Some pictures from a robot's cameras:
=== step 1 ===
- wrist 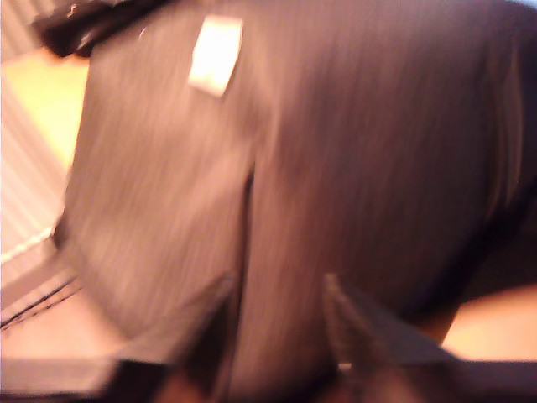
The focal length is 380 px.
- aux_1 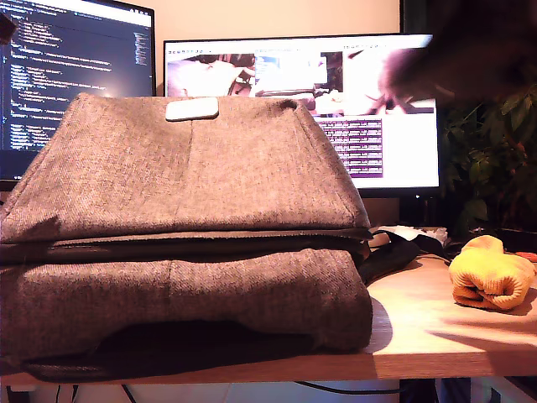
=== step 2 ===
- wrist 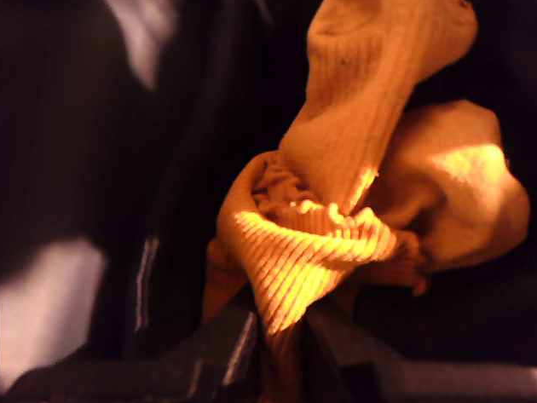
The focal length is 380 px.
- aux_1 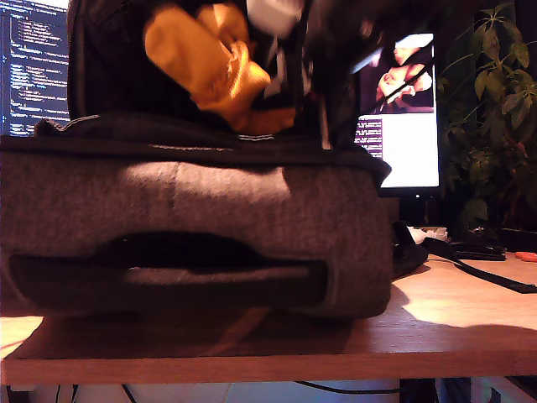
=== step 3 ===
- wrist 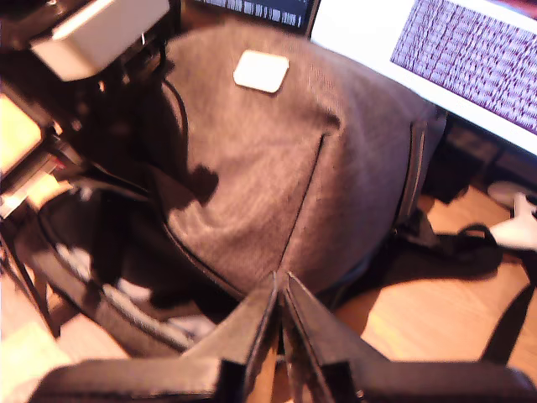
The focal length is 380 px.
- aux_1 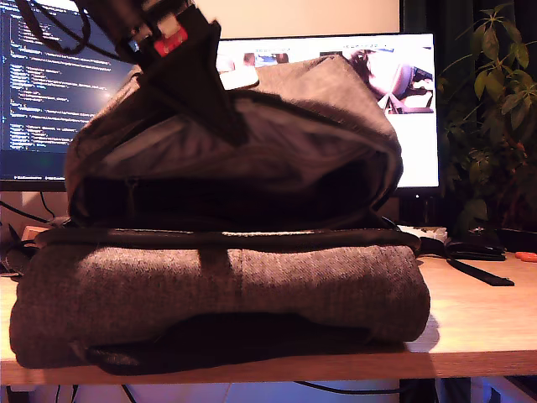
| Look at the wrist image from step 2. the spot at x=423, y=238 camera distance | 12 cm |
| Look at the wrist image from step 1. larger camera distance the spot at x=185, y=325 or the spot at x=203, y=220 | The spot at x=203, y=220 |
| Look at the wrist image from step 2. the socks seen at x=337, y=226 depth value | 10 cm |
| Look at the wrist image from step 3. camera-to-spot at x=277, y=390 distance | 36 cm |
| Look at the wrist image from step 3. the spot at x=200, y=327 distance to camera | 30 cm |
